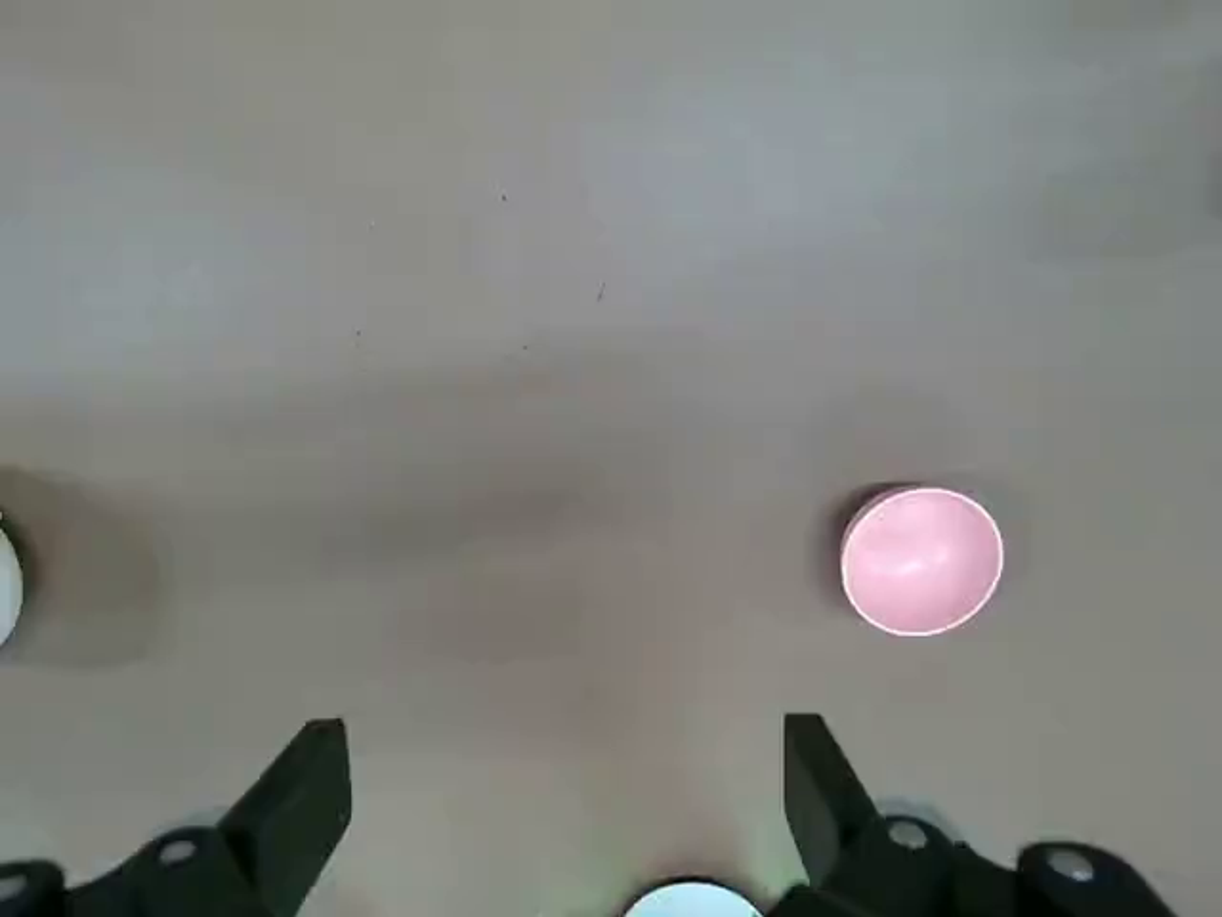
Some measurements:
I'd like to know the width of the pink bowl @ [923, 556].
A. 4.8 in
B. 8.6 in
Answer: A. 4.8 in
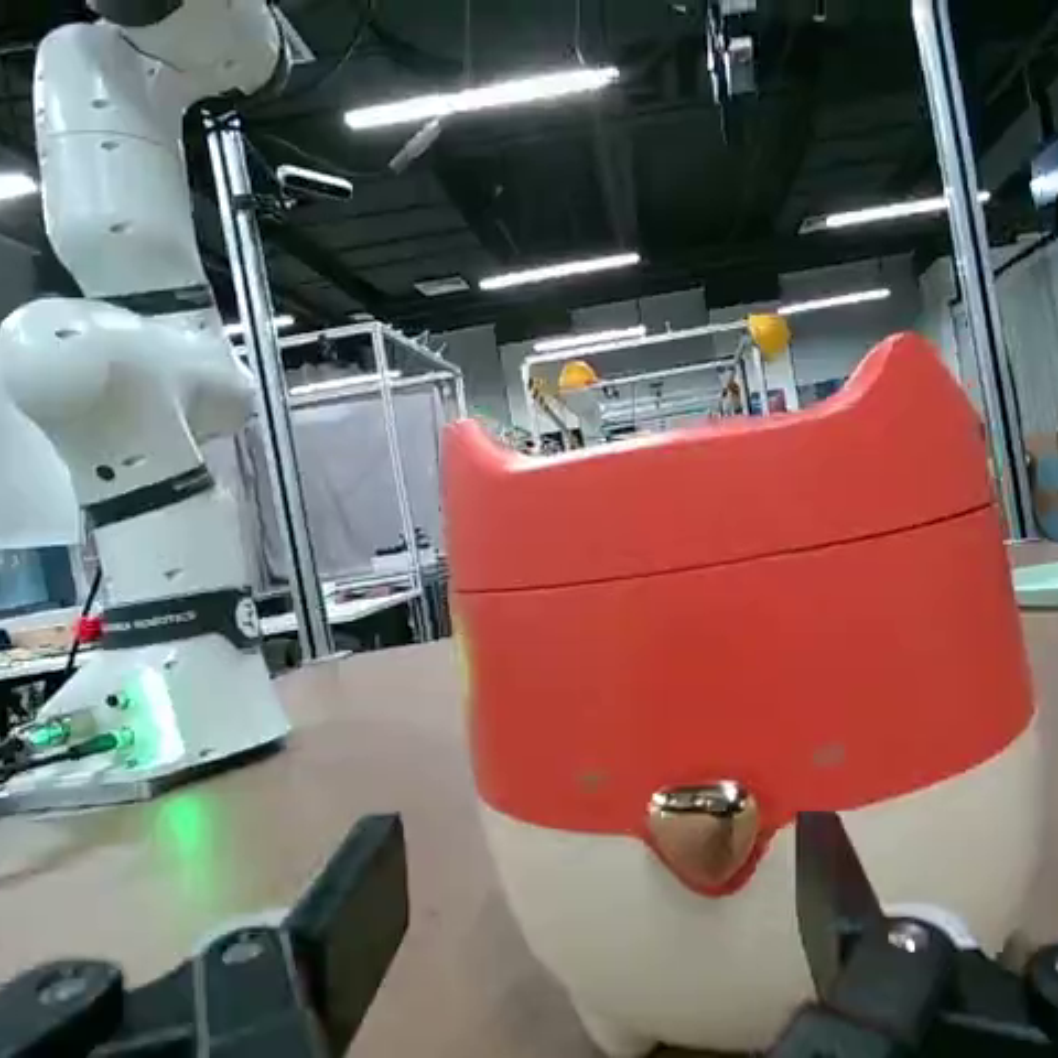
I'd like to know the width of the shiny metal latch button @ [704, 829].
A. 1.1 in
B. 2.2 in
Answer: A. 1.1 in
